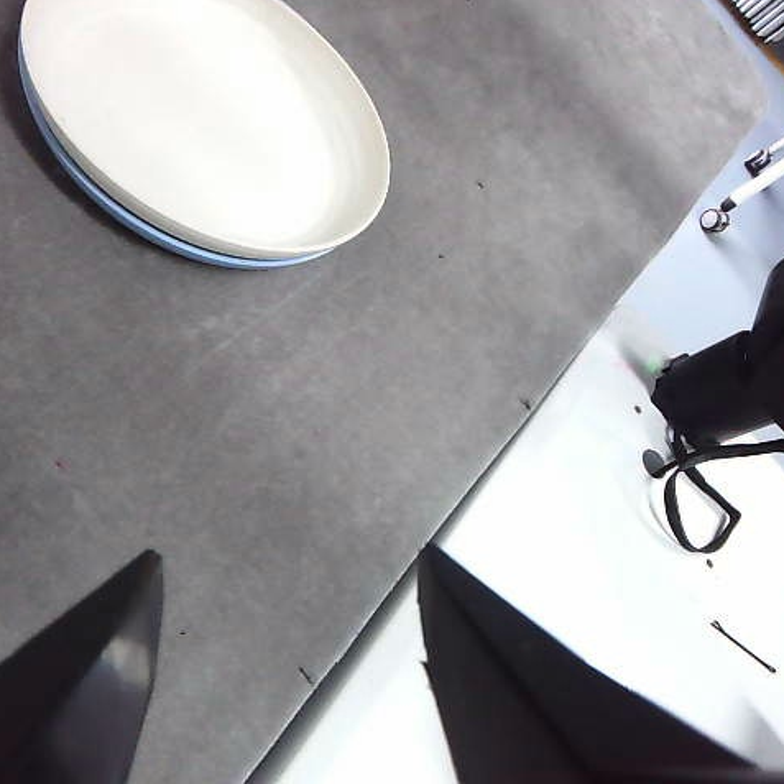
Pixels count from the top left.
Please report the distance between the lens and the white plate @ (206, 109). I need it in millimetres.
Answer:
418 millimetres.
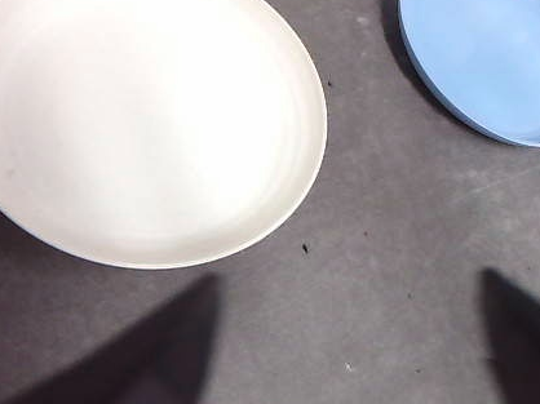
Please report the distance between the lens and the white plate @ (137, 106). I need it in millimetres.
Answer:
349 millimetres.
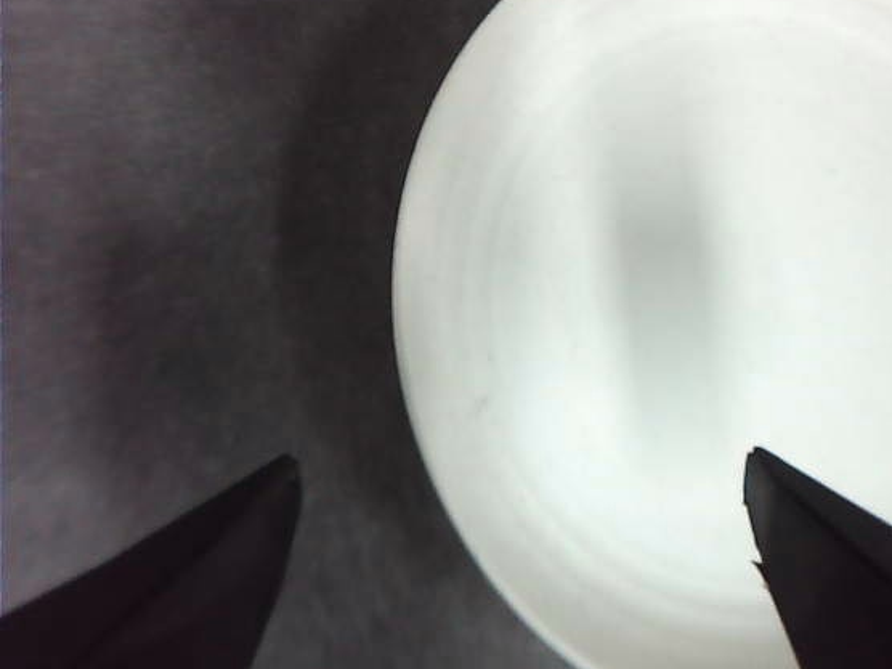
Please report the distance between the lens and the white plate @ (714, 212). I need it in millimetres.
Answer:
199 millimetres.
